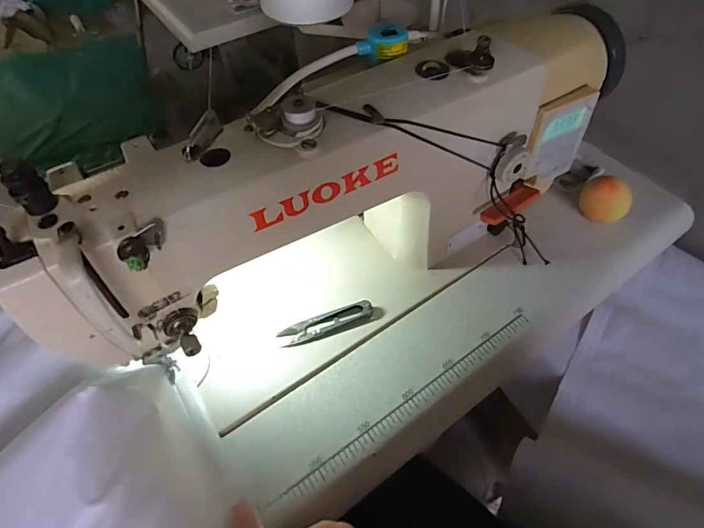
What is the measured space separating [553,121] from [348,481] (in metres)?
0.397

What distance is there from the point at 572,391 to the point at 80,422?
0.591 metres

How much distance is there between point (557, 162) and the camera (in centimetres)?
49.5

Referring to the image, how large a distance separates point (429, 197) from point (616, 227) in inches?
11.66

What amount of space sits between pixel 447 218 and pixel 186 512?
1.128 ft

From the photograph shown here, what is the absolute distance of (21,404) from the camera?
1.347 ft

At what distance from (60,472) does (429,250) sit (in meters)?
0.379

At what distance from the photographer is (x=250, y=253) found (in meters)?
0.351

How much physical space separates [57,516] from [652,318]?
759mm

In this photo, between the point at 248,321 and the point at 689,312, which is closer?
the point at 248,321

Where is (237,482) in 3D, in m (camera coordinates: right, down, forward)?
(-0.092, 0.178, 0.389)

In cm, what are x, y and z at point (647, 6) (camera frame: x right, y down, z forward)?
(51.3, -44.7, 69.9)

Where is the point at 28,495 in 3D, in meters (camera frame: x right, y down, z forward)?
(-0.243, 0.173, 0.369)

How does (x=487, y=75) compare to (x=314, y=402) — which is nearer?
(x=487, y=75)

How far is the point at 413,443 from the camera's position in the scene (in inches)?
16.39

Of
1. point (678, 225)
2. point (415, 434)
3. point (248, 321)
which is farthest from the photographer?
point (678, 225)

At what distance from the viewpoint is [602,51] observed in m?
0.438

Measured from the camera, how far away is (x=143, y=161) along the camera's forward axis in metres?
0.318

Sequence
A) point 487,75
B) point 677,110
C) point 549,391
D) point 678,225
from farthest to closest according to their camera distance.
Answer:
point 677,110
point 549,391
point 678,225
point 487,75

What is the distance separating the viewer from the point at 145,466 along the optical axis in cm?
36.8

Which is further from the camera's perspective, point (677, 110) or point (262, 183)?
point (677, 110)

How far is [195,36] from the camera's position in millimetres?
932

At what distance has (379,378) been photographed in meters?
0.445
